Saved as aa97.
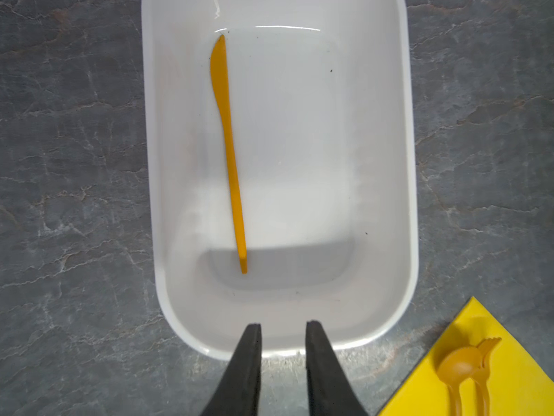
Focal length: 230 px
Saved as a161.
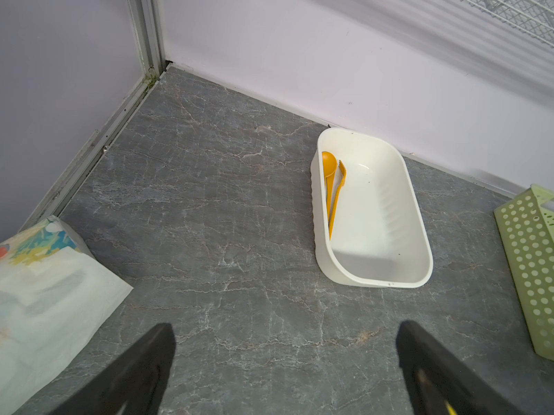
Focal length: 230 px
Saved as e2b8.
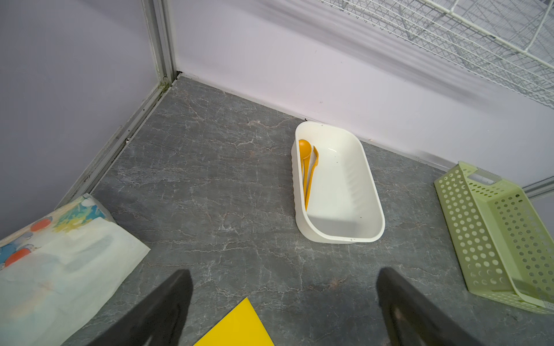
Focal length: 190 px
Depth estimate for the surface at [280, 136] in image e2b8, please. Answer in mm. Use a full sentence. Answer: The distance between the lens and the surface at [280, 136] in image e2b8 is 478 mm.
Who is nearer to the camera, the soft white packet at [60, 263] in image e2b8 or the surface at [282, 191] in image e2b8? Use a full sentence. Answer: Looking at the soft white packet at [60, 263] in image e2b8 and the surface at [282, 191] in image e2b8, what sits nearer the lens is the soft white packet at [60, 263] in image e2b8.
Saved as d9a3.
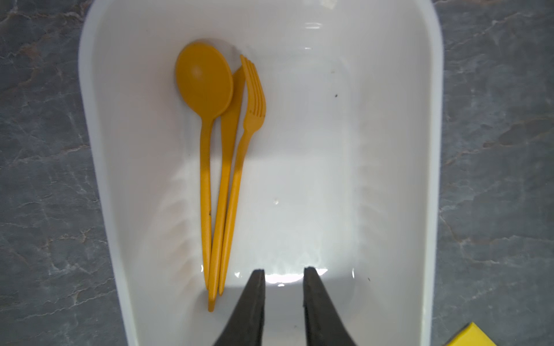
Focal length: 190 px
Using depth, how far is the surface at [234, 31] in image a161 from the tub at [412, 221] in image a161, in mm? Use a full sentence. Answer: Measured point to point, the surface at [234, 31] in image a161 and the tub at [412, 221] in image a161 are 429 mm apart.
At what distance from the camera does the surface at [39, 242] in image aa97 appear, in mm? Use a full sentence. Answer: The surface at [39, 242] in image aa97 appears at a camera distance of 193 mm.
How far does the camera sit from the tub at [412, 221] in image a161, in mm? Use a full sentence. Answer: The tub at [412, 221] in image a161 appears at a camera distance of 362 mm.
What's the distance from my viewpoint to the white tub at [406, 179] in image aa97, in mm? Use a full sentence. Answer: The white tub at [406, 179] in image aa97 appears at a camera distance of 151 mm.
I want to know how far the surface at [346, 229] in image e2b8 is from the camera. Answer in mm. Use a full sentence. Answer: The camera sees the surface at [346, 229] in image e2b8 at a depth of 396 mm.
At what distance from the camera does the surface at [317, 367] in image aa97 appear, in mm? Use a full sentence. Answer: The range from the camera to the surface at [317, 367] in image aa97 is 71 mm.
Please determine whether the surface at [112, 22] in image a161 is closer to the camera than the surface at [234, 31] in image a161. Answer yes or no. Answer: Yes.
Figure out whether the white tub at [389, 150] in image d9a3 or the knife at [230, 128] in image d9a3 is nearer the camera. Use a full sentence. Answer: The knife at [230, 128] in image d9a3 and the white tub at [389, 150] in image d9a3 differ in depth, and the closer of them is the white tub.
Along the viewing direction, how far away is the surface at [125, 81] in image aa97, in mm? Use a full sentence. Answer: The camera sees the surface at [125, 81] in image aa97 at a depth of 197 mm.
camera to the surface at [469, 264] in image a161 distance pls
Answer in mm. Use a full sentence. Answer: Seen from the camera, the surface at [469, 264] in image a161 lies at a depth of 426 mm.
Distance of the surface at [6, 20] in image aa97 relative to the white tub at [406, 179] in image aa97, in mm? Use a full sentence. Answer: The straight-line distance between the white tub at [406, 179] in image aa97 and the surface at [6, 20] in image aa97 is 328 mm.
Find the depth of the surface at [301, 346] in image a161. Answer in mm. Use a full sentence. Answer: From where the picture was taken, the surface at [301, 346] in image a161 is about 295 mm away.
